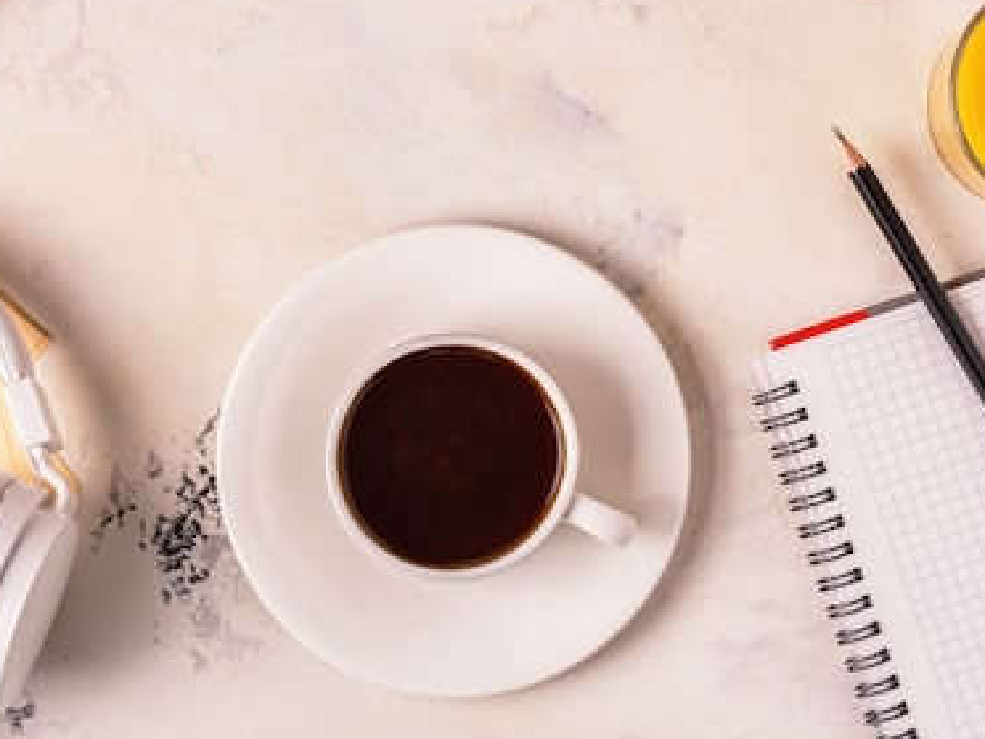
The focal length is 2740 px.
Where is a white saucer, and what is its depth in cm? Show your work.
Location: (515, 597)
Opposite edges: (334, 666), (573, 258)
Size in pixels = sqrt((573 - 334)^2 + (666 - 258)^2) = 473 px
Actual size: about 14.7 cm
Depth = focal length * actual size / size in pixels = 2740 * 14.7 / 473 = 85.2 cm
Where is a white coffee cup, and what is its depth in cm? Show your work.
Location: (459, 459)
Opposite edges: (334, 417), (636, 523)
Size in pixels = sqrt((636 - 334)^2 + (523 - 417)^2) = 320 px
Actual size: about 9.8 cm
Depth = focal length * actual size / size in pixels = 2740 * 9.8 / 320 = 83.9 cm
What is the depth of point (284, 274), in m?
0.88
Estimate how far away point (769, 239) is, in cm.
87.3
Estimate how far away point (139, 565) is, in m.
0.88
